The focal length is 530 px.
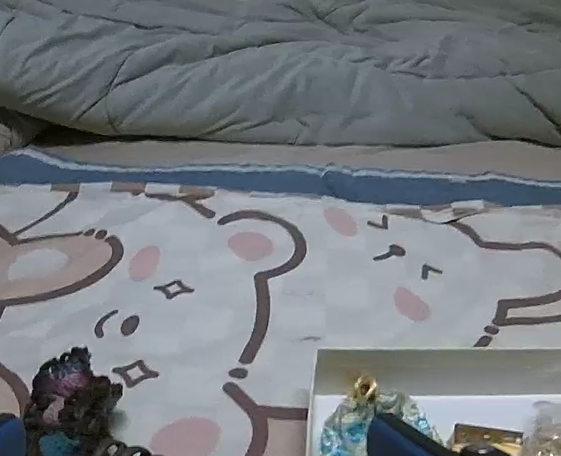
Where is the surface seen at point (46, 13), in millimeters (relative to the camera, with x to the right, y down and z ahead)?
(-366, -360, 757)

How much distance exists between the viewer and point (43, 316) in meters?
0.451

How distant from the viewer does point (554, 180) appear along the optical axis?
2.280 ft

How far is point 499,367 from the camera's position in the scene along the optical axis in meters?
0.379

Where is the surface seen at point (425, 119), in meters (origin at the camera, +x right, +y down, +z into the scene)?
(0.218, -0.162, 0.762)

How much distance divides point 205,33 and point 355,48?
24.5 centimetres

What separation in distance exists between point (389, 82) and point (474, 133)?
0.153 meters

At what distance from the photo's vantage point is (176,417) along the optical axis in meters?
0.370

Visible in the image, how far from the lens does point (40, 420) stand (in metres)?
0.317

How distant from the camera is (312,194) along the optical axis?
0.629 m

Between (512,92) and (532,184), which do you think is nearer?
(532,184)

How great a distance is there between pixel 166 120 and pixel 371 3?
0.462 m

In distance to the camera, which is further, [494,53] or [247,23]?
[247,23]

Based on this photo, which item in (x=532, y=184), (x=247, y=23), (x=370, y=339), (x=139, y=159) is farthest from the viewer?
(x=247, y=23)

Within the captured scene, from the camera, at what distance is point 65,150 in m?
0.770

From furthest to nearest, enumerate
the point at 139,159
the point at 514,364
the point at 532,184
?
the point at 139,159, the point at 532,184, the point at 514,364

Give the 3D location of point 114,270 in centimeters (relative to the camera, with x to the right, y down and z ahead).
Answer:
(-16.2, 4.1, 50.2)

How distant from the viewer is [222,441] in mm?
357

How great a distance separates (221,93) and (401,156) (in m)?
0.270

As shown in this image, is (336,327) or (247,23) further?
(247,23)

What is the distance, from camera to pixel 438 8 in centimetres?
90.0

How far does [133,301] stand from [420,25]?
667 millimetres

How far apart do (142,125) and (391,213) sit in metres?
0.385
